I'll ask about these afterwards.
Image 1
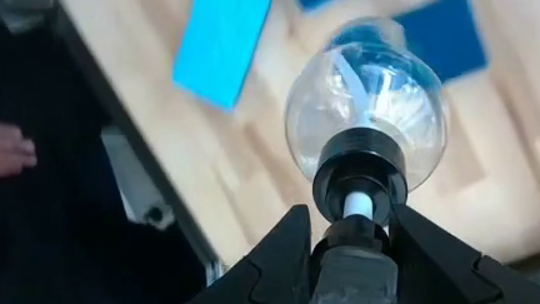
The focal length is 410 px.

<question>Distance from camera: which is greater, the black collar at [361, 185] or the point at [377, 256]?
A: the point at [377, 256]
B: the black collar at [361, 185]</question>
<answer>B</answer>
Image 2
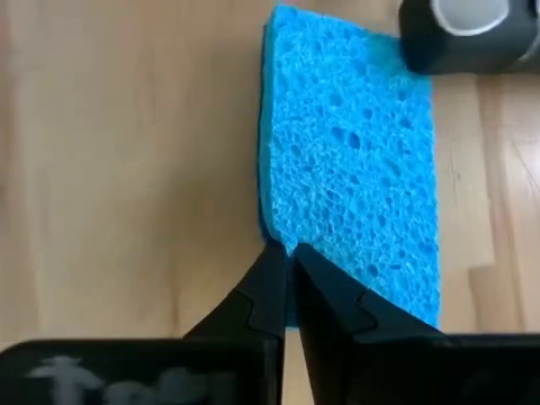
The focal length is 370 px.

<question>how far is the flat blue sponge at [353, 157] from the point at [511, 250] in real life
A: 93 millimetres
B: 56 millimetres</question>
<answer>A</answer>
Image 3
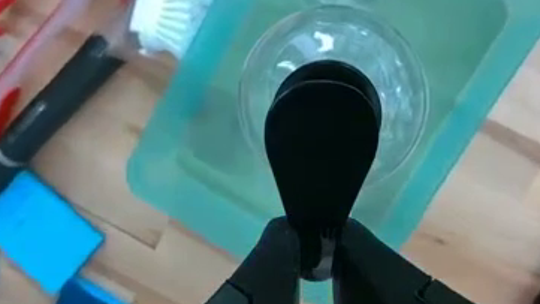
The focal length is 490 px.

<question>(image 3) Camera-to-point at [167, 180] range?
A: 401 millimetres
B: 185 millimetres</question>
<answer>A</answer>
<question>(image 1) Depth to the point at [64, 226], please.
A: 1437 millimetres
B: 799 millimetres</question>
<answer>B</answer>
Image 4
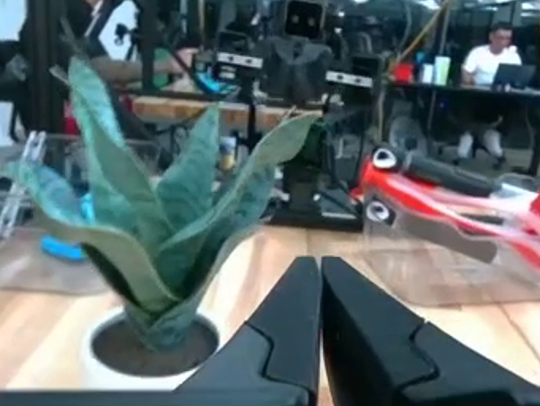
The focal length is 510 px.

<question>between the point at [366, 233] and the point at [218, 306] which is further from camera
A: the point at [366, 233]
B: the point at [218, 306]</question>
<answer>A</answer>
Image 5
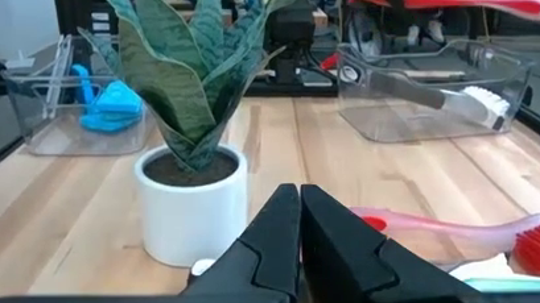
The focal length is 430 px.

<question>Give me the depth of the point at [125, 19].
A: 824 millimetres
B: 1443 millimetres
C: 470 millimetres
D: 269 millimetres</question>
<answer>D</answer>
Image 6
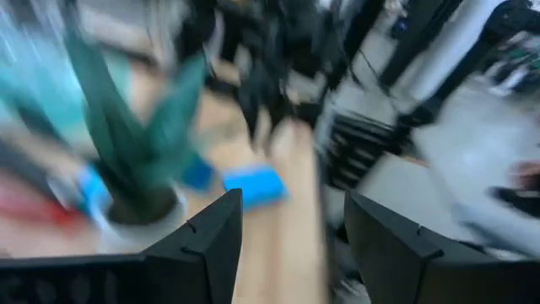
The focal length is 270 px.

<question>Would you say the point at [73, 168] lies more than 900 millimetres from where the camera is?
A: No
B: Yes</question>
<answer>A</answer>
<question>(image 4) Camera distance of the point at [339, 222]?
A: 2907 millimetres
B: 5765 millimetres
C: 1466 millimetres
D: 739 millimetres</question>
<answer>D</answer>
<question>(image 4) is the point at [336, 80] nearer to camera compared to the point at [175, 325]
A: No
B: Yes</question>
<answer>A</answer>
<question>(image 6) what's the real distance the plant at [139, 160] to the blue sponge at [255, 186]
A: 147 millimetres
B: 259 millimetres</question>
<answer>B</answer>
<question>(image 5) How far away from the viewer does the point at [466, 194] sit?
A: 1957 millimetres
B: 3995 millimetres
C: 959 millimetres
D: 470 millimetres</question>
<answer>D</answer>
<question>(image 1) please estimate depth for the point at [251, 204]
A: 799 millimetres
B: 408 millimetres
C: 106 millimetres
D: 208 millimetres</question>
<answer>B</answer>
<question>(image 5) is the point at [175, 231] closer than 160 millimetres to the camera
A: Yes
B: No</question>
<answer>B</answer>
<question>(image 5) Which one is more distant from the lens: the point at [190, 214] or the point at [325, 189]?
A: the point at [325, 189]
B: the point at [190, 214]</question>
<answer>A</answer>
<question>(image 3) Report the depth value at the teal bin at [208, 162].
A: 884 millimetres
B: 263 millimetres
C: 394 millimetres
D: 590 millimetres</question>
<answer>C</answer>
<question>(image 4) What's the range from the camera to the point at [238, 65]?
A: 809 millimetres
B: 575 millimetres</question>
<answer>B</answer>
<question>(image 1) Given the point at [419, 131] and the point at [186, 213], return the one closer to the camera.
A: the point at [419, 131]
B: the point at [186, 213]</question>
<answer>A</answer>
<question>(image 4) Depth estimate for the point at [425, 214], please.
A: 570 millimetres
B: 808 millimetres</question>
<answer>A</answer>
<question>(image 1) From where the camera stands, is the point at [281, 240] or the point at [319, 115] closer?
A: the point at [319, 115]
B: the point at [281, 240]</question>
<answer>B</answer>
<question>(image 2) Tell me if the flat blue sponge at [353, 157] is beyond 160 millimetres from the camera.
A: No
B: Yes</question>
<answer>A</answer>
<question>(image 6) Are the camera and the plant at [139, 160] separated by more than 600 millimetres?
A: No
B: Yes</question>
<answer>A</answer>
